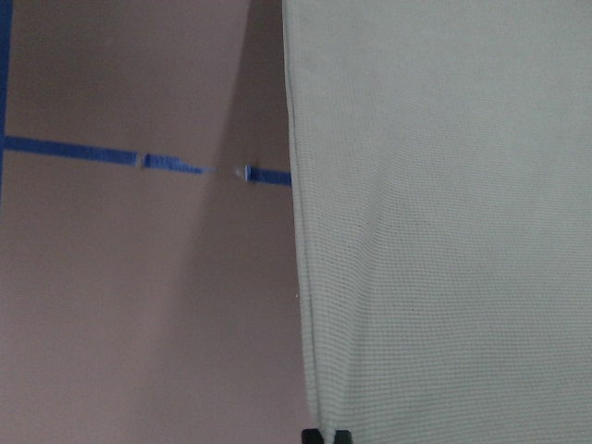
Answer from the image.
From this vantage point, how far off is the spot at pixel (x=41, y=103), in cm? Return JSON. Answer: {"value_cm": 28.9}
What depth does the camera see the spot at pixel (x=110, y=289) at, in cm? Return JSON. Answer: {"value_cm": 29.7}
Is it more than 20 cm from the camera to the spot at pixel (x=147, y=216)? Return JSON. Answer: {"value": true}
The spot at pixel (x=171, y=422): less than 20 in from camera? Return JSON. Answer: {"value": true}
